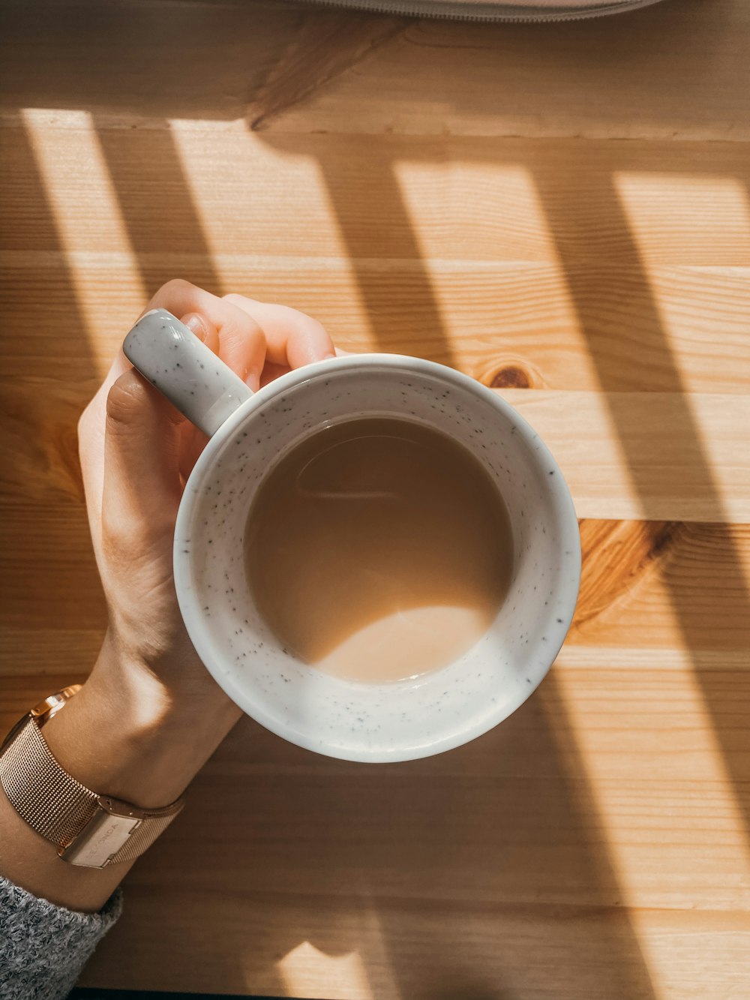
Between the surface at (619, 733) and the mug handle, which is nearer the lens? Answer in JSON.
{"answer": "mug handle"}
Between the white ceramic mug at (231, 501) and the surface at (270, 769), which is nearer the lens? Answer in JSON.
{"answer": "white ceramic mug at (231, 501)"}
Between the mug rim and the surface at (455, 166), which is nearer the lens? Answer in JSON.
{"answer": "mug rim"}
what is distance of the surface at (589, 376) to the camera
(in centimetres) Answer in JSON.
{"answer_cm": 31.7}
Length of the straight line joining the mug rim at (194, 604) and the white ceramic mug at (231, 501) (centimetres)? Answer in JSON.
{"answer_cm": 3.6}
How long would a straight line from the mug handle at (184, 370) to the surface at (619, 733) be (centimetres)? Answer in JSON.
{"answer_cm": 19.6}
